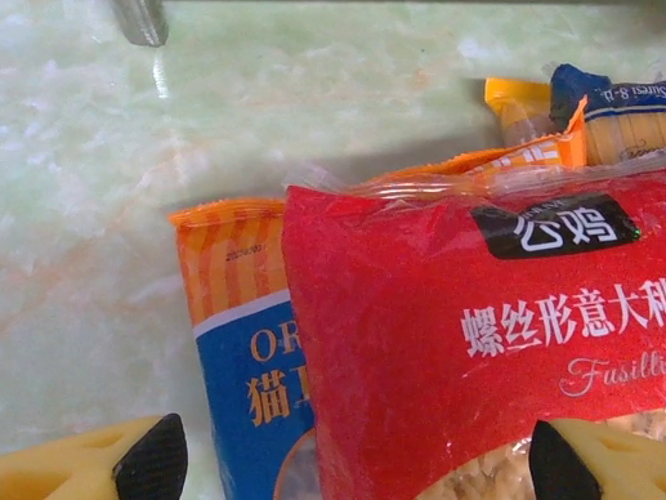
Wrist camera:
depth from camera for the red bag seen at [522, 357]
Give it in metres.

0.132 m

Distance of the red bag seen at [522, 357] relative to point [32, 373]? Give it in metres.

0.190 m

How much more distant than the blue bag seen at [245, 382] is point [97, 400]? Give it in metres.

0.033 m

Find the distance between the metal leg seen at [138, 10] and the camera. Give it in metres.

0.249 m

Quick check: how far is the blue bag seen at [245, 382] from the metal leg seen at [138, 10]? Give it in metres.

0.190 m

